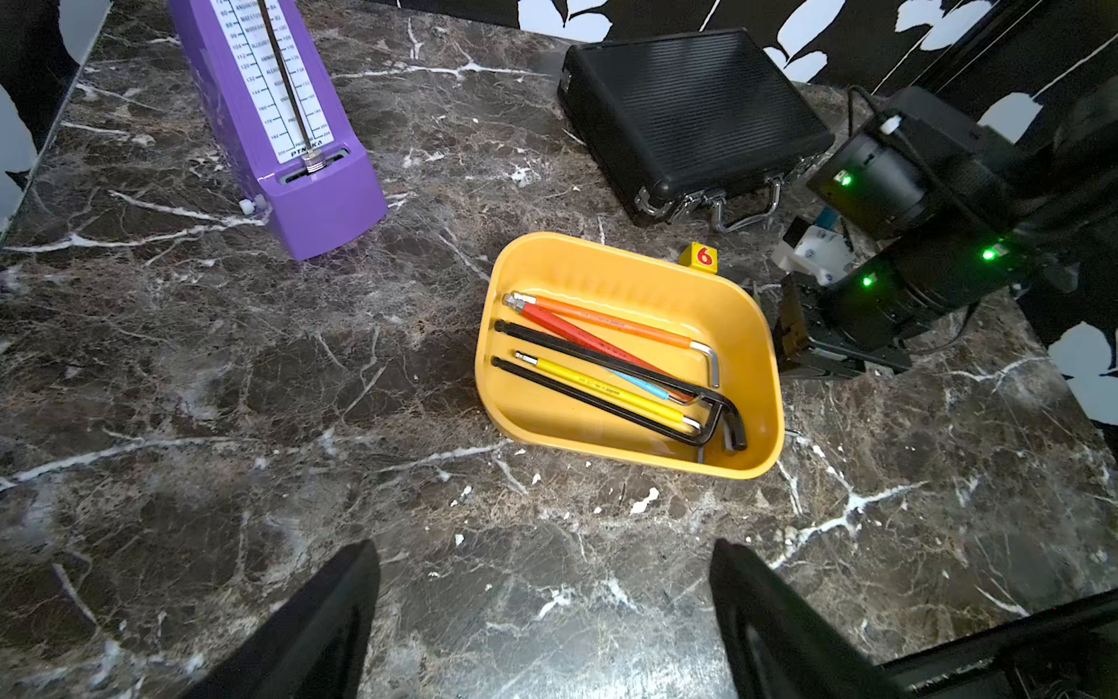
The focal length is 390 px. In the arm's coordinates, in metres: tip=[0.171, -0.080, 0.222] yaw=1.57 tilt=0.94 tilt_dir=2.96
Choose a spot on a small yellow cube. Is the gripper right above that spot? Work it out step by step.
Small yellow cube: at (700, 258)
Spot straight below the gripper: (481, 547)
Gap right in the image ≈ 0.202 m
Gap up in the image ≈ 0.246 m
Image right, in the arm's axes = (cos(yaw), sin(yaw)) = (cos(1.57), sin(1.57)) = (0.001, 1.000)
Image up, in the arm's axes = (-sin(yaw), cos(yaw)) = (-1.000, 0.001)
Move = gap right * image right + gap up * image up = 0.202 * (0.001, 1.000) + 0.246 * (-1.000, 0.001) = (-0.246, 0.202) m
New position = tip + move = (0.171, -0.080) + (-0.246, 0.202) = (-0.075, 0.122) m
Length of the move = sqrt((-0.246)^2 + 0.202^2) = 0.318 m
Lined up (within 0.02 m)? 0.318 >= 0.02, so no
